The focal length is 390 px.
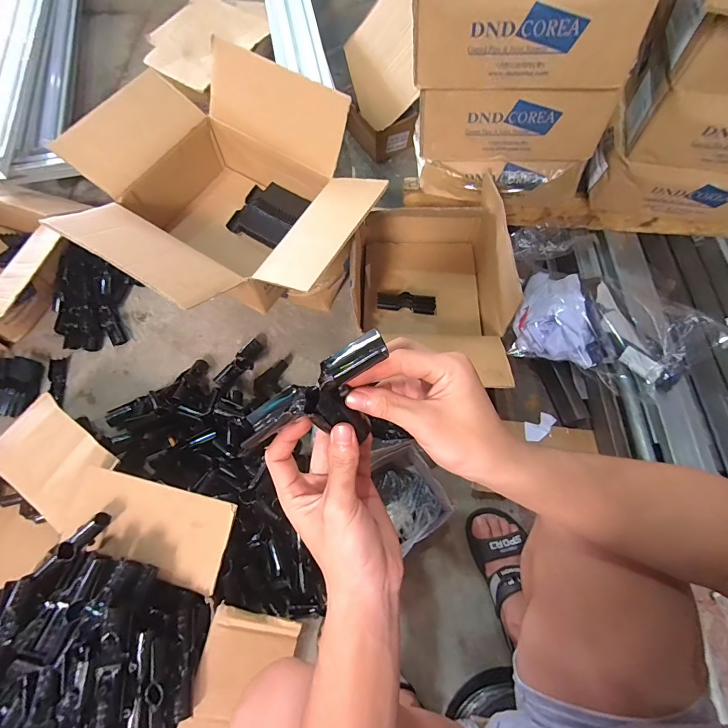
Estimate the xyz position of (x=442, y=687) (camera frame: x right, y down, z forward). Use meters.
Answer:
(0.130, 0.534, 0.642)

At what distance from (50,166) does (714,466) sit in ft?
5.362

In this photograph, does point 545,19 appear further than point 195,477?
No

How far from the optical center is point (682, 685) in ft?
1.196

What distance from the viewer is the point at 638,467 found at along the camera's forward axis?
0.999 ft

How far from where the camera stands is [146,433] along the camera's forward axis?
30.75 inches

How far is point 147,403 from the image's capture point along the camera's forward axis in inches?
31.84

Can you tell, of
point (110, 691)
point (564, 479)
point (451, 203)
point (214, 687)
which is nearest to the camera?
point (564, 479)

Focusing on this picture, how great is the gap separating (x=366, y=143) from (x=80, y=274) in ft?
2.652

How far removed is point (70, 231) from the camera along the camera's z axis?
0.611 metres

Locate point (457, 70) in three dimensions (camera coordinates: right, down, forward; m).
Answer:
(0.142, -0.447, 0.592)

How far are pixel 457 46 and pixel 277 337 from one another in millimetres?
630

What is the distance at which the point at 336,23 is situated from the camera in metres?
1.333

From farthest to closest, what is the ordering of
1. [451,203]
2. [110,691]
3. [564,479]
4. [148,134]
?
[451,203] → [148,134] → [110,691] → [564,479]

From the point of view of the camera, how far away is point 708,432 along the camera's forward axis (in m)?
0.755

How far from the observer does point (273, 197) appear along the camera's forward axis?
0.859 metres

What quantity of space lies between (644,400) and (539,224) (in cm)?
44.5

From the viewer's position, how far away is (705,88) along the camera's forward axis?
0.579 m

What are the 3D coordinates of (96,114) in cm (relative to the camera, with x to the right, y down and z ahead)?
(-47.8, -44.5, 69.3)

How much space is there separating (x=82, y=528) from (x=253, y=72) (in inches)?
32.55

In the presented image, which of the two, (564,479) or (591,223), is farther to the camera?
(591,223)

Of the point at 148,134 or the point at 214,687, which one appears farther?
the point at 148,134

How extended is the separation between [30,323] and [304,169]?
0.740 m
